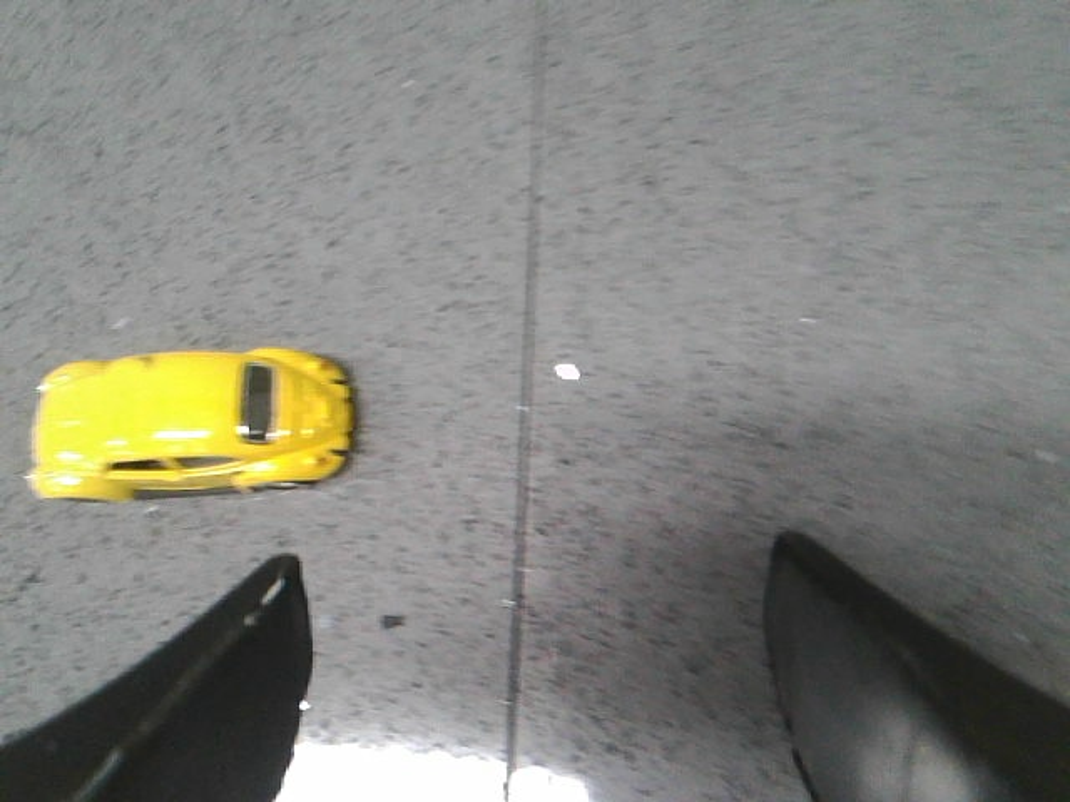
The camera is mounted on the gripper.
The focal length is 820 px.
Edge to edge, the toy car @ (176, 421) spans 4.5 cm.
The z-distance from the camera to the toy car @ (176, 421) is 25.7 cm.
